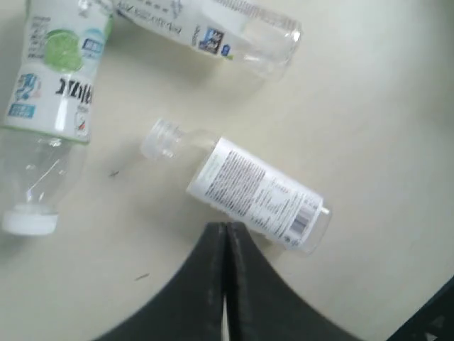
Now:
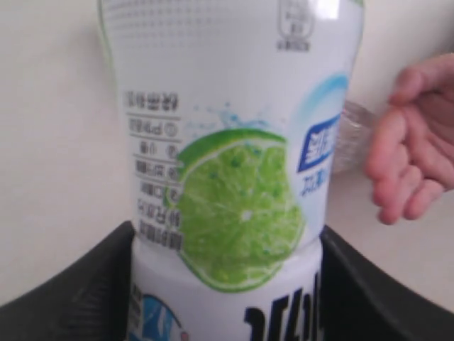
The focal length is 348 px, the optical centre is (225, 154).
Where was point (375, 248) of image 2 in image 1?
[341, 156]
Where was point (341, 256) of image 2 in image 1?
on the gripper
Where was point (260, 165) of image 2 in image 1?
moved
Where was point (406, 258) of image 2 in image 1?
[375, 165]
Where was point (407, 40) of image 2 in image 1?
out of view
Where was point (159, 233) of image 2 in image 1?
moved
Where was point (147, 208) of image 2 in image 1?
moved
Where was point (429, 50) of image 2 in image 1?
out of view
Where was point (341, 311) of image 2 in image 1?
on the gripper
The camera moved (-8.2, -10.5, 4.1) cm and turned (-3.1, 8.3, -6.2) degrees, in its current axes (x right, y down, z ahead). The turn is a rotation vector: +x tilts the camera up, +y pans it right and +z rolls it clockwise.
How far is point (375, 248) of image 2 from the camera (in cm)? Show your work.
Match in image 1: (341, 156)
Lens distortion: small
Corrected for the turn = (341, 156) rotated by (3.1, -8.3, 6.2) degrees = (287, 147)
Parallax in y = 147 - 248 = -101 px
Pixels from centre = 147 - 154 = -7 px
Depth = (focal length · move down - pixels from centre · move ahead) / parallax = (348 · (-10.5) - (-7) · 4.1) / (-101) = (-3654 - (-28.7)) / (-101) = -3625.3 / (-101) = 35.9 cm
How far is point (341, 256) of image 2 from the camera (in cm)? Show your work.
Match in image 1: it moves with the camera, so can't triangulate
Depth by eye ≈ 9.3 cm
